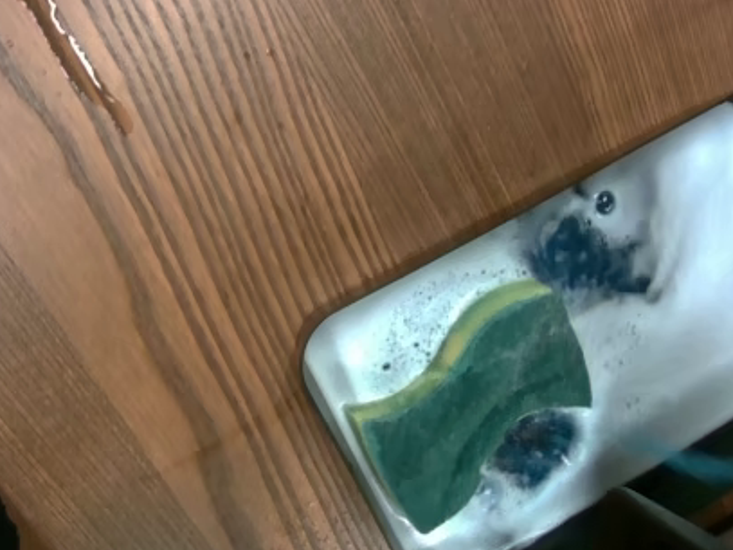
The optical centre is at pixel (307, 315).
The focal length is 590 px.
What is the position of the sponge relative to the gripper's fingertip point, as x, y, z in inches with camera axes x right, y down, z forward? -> (3.6, -0.3, 6.7)
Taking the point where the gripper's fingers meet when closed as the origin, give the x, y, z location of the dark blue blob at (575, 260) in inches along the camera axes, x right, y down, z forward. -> (5.4, -2.4, 7.8)
